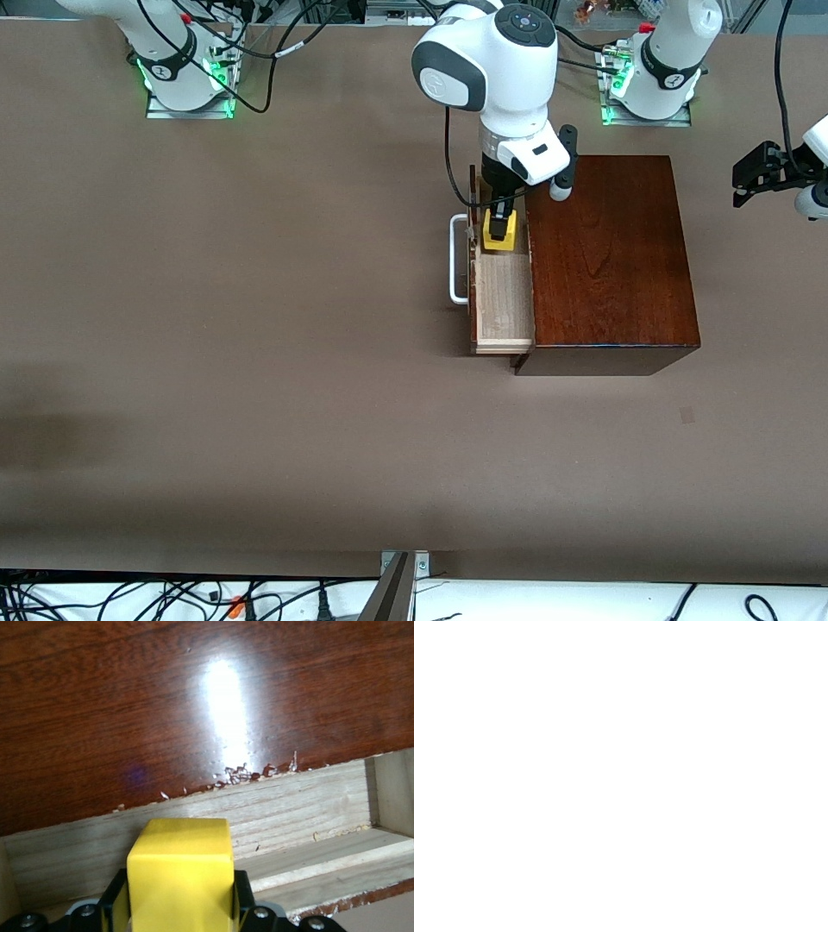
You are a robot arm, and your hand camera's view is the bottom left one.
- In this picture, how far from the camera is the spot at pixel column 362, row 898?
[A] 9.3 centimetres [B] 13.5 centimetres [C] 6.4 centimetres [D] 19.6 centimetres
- D
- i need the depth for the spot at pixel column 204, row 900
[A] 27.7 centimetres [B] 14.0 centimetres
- B
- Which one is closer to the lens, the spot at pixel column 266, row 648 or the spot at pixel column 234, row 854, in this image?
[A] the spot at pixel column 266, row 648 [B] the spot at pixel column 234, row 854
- A
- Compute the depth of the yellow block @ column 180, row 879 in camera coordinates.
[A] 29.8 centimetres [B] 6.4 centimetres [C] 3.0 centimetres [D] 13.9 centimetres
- D
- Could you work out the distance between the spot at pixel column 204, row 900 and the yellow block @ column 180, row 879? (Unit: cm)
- 1.5 centimetres
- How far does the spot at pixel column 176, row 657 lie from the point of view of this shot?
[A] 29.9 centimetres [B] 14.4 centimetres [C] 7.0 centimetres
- B
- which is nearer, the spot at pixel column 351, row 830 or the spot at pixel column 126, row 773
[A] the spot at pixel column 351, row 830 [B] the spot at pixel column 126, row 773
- B
